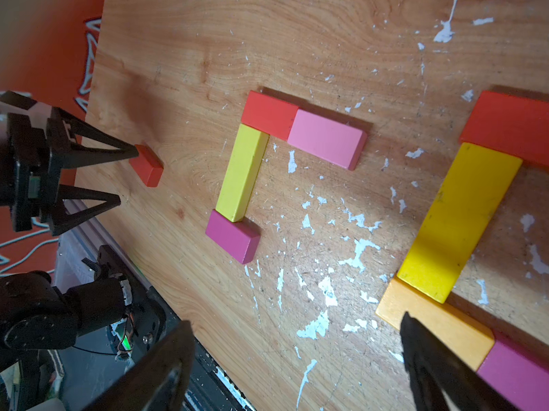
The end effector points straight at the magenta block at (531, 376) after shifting 4.9 inches right and 1.8 inches down.
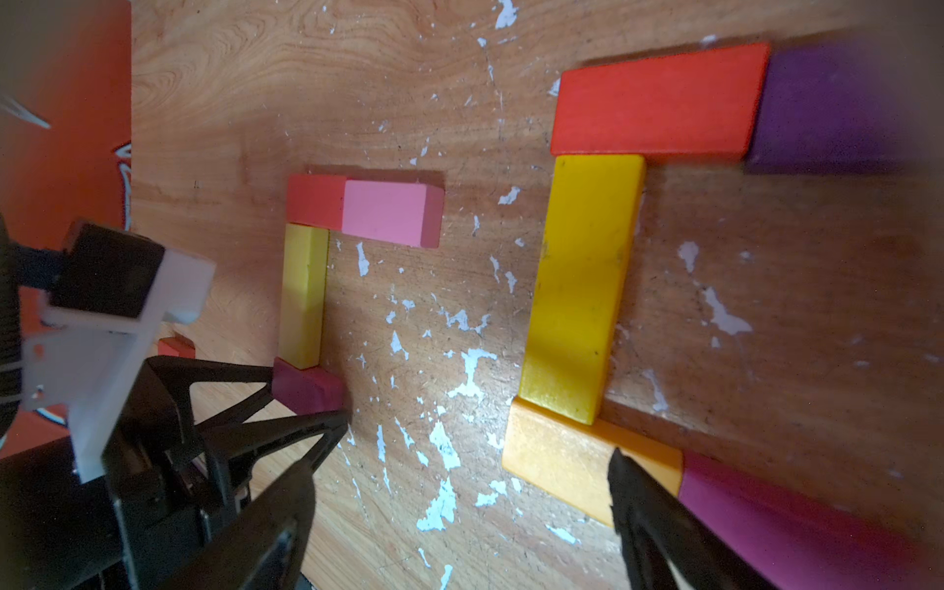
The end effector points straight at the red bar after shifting 2.4 inches right and 3.6 inches up.
